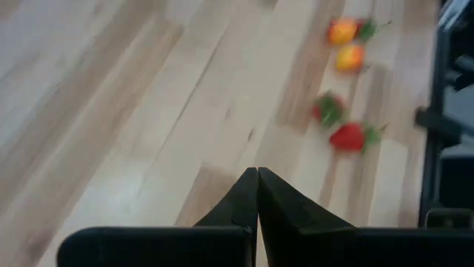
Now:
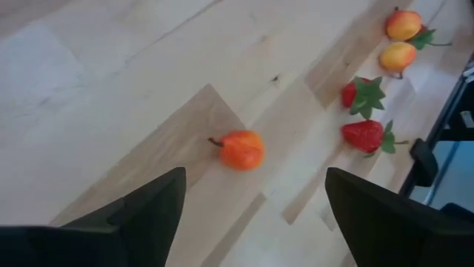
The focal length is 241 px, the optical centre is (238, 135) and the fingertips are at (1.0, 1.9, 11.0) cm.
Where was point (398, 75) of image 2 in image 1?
[361, 68]
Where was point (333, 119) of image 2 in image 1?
[317, 137]
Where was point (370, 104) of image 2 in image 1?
[338, 112]
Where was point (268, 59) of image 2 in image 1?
[238, 123]
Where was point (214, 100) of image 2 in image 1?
[210, 176]
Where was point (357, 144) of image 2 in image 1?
[348, 147]
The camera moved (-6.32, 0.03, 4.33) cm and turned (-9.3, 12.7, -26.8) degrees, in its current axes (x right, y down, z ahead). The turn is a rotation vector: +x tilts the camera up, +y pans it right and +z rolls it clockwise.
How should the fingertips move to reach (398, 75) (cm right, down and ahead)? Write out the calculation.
Same point in image 1: (361, 68)
Lens distortion: small
Without the rotation = (361, 68) rotated by (9.3, -12.7, 26.8) degrees = (329, 82)
Shift in x = 329 - 398 = -69 px
Pixels from centre = 329 - 238 = 91 px
Depth = (focal length * move right - pixels from centre * move ahead) / shift = (241 * (-6.32) - 91 * 4.33) / (-69) = (-1523.12 - 394.03) / (-69) = -1917.15 / (-69) = 27.8 cm
Right of the camera ~ 18.8 cm
Down from the camera ~ -7.1 cm
From the fingertips = (right, down, depth) - fingertips = (18.8, -7.1, 27.8) - (1.0, 1.9, 11.0) = (17.8, -9.0, 16.8) cm
Between the fingers? no
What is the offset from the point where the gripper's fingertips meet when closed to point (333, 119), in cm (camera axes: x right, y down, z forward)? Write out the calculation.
Same point in image 1: (317, 137)
Lens distortion: small
Without the rotation = (317, 137) rotated by (9.3, -12.7, 26.8) degrees = (263, 122)
Shift in x = 263 - 333 = -70 px
Pixels from centre = 263 - 238 = 25 px
Depth = (focal length * move right - pixels from centre * move ahead) / shift = (241 * (-6.32) - 25 * 4.33) / (-70) = (-1523.12 - 108.25) / (-70) = -1631.37 / (-70) = 23.3 cm
Right of the camera = (x - centre x) * depth / focal length = (333 - 238) * 23.3 / 241 = 9.2 cm
Down from the camera = (y - centre y) * depth / focal length = (119 - 135) * 23.3 / 241 = -1.5 cm
From the fingertips = (right, down, depth) - fingertips = (9.2, -1.5, 23.3) - (1.0, 1.9, 11.0) = (8.2, -3.4, 12.3) cm
Between the fingers? no
